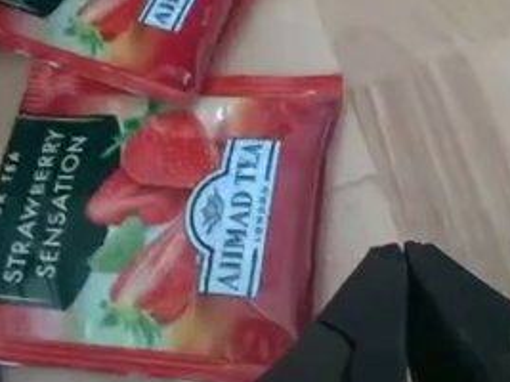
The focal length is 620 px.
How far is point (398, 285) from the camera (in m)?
0.086
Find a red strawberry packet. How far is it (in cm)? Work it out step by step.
Position in the image: (140, 270)
Opposite edges: (126, 372), (154, 101)
Span in pixels = √((154 - 126)² + (372 - 101)²) = 272 px
True span ≈ 5.8 cm
Depth = focal length × true span / span in pixels = 620 × 5.8 / 272 = 13.2 cm
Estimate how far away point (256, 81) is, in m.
0.139
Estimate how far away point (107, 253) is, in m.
0.128
